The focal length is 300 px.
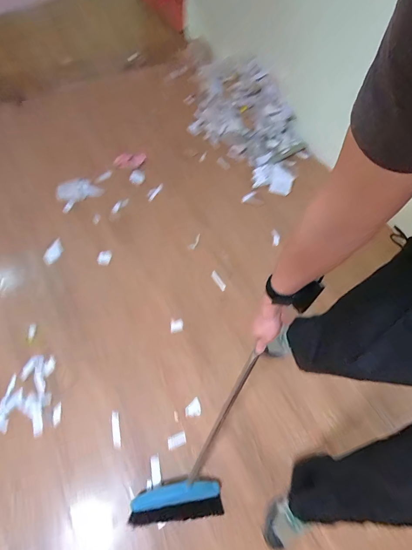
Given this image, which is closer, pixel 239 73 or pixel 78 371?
pixel 78 371

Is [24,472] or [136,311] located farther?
[136,311]

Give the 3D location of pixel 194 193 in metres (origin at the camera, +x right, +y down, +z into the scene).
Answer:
(-0.061, -0.430, 1.588)

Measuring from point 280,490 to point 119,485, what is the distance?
495 mm

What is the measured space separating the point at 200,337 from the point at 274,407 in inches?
13.89

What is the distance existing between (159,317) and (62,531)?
681 millimetres

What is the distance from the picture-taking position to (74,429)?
3.121 ft

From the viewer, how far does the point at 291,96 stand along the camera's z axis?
191.5cm

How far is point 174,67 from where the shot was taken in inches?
89.34

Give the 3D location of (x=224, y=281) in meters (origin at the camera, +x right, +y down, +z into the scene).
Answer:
(0.080, 0.027, 1.299)

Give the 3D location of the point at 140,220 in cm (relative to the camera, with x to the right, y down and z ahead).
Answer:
(-32.2, -26.9, 147.5)

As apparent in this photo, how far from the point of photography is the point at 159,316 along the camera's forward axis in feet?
3.850

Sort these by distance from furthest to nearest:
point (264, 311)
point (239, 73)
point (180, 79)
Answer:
point (180, 79)
point (239, 73)
point (264, 311)

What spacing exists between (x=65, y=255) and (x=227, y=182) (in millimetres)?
910

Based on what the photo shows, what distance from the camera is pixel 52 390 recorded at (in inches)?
39.81

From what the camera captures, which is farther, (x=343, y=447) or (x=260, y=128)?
(x=260, y=128)

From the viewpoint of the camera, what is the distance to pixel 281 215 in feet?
4.842

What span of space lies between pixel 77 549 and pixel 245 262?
111.9cm

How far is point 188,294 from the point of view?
4.090 feet

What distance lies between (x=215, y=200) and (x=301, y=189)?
453mm

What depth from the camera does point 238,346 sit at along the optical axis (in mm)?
1127

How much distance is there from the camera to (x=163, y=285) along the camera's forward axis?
1.252 m

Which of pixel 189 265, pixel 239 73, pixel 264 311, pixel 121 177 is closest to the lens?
pixel 264 311
